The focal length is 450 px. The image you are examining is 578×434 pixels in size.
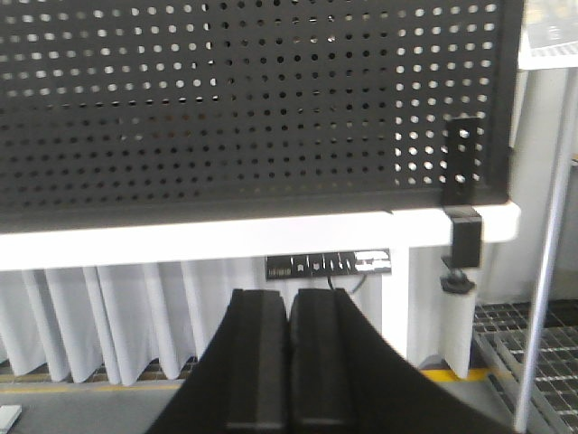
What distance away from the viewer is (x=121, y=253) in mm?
469

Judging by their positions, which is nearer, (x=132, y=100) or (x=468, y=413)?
(x=468, y=413)

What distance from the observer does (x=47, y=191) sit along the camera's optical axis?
1.550 feet

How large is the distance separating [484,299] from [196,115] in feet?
4.327

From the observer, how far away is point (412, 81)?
0.434 metres

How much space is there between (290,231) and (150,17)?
244mm

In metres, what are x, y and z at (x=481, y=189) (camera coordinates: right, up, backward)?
(0.203, 0.014, -0.468)

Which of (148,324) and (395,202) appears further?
(148,324)

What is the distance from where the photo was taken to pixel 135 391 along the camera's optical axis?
1387mm

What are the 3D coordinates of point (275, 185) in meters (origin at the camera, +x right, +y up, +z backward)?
(-0.012, 0.018, -0.472)

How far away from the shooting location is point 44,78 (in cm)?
43.2

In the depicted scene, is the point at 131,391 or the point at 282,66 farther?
the point at 131,391

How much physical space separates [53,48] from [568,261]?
154.0 centimetres

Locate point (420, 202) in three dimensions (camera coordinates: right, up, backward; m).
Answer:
(0.142, 0.000, -0.477)

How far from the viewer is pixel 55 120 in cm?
44.6

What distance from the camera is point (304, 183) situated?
0.471m

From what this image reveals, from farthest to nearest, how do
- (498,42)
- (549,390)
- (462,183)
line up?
1. (549,390)
2. (462,183)
3. (498,42)

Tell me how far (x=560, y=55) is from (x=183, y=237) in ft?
1.703

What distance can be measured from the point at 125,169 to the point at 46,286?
3.424 feet

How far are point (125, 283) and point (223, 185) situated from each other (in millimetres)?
957

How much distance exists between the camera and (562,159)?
2.347 feet

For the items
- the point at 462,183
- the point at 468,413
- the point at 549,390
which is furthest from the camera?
the point at 549,390

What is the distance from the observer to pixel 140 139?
453mm
